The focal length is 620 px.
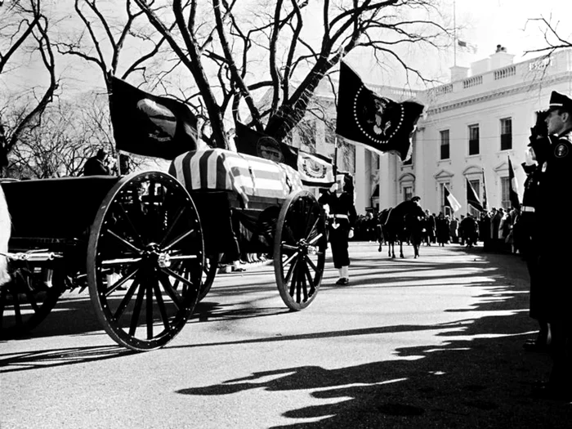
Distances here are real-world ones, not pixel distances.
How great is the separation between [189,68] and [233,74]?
1.84m

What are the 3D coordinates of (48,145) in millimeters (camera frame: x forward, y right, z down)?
(36188, -13952, -4034)

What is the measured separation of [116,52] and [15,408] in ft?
64.9

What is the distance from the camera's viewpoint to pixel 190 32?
16.8 m

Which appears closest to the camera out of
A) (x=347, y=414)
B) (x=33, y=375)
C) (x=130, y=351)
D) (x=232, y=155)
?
(x=347, y=414)

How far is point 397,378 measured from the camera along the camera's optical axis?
4711 millimetres

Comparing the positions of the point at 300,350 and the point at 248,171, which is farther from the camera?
the point at 248,171

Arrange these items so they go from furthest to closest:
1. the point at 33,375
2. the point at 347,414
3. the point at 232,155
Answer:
the point at 232,155 → the point at 33,375 → the point at 347,414

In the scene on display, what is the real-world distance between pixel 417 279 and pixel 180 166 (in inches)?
285

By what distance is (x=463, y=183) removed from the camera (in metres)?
43.5

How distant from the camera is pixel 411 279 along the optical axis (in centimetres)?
1305

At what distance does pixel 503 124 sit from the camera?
134 feet

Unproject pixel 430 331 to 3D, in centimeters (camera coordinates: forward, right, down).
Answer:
(668, 156, 127)

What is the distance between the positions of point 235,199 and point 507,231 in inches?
789

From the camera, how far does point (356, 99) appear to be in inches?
412

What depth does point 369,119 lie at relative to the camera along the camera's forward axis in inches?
415

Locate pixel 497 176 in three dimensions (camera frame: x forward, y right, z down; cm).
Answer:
(4031, 1383, -251)

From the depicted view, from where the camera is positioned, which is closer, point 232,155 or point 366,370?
point 366,370

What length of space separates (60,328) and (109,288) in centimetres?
223

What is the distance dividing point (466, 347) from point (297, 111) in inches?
526

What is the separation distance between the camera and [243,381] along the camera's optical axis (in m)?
4.68

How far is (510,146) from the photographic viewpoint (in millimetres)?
40125

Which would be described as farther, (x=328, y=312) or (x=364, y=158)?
(x=364, y=158)
